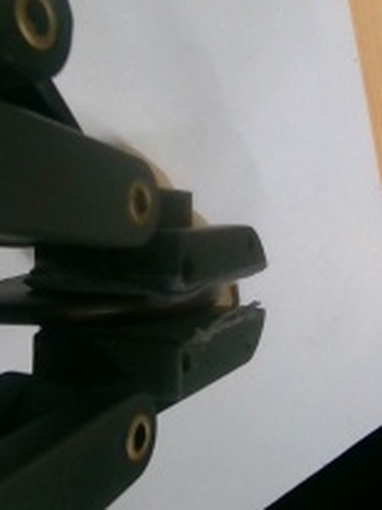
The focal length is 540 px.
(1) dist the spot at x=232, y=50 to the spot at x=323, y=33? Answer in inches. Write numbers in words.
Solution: two inches
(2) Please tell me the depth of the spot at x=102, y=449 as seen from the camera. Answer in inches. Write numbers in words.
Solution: three inches
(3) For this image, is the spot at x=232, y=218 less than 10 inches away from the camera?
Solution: nope
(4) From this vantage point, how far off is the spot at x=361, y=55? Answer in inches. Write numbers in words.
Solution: thirteen inches
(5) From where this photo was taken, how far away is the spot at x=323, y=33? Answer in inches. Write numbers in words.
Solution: eleven inches
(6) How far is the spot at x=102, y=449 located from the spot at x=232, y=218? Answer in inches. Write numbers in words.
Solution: ten inches
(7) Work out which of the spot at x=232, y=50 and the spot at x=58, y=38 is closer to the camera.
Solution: the spot at x=58, y=38
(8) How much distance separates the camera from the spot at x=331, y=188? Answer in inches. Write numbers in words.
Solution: fourteen inches
